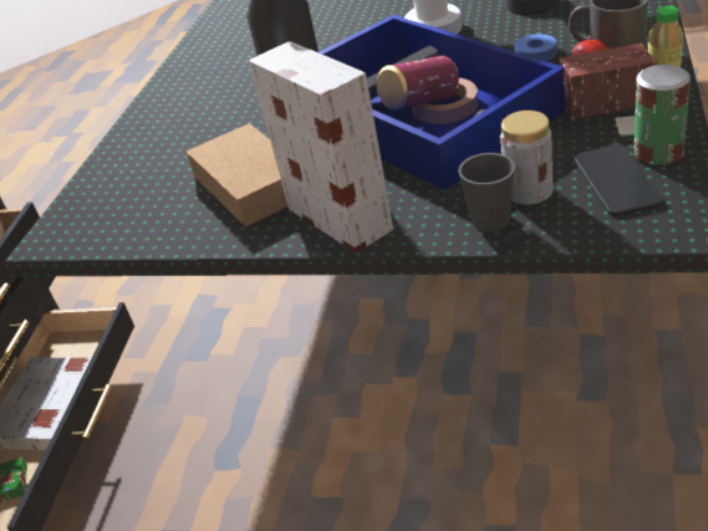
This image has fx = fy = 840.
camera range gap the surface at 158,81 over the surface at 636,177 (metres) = 0.50
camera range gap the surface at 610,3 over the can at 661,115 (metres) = 0.31
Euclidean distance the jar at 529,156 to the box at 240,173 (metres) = 0.41
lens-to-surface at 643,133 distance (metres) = 1.10
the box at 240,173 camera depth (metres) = 1.20
